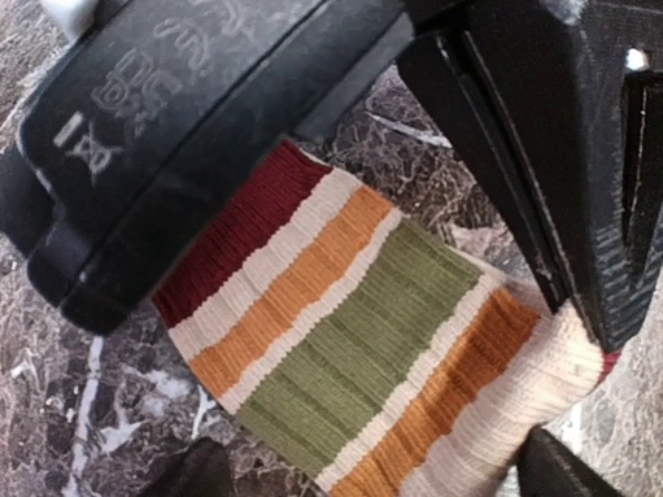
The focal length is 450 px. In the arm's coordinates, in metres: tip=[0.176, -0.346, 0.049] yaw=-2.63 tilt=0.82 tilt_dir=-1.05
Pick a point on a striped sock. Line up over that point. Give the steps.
Striped sock: at (376, 352)
Where the gripper would land: (374, 445)
Offset right in the picture ≈ 0.001 m
Offset up in the picture ≈ 0.027 m
Picture right, in the arm's axes = (cos(yaw), sin(yaw)) = (cos(-2.63), sin(-2.63)) = (-0.872, -0.490)
Picture up, in the arm's axes = (-sin(yaw), cos(yaw)) = (0.490, -0.872)
Move = offset right × picture right + offset up × picture up = 0.001 × (-0.872, -0.490) + 0.027 × (0.490, -0.872) = (0.012, -0.024) m
New position = tip + move = (0.176, -0.346) + (0.012, -0.024) = (0.188, -0.370) m
Distance to move = √(0.012² + (-0.024)²) = 0.027 m
Lined up already (within 0.02 m)? 0.027 ≥ 0.02, so no
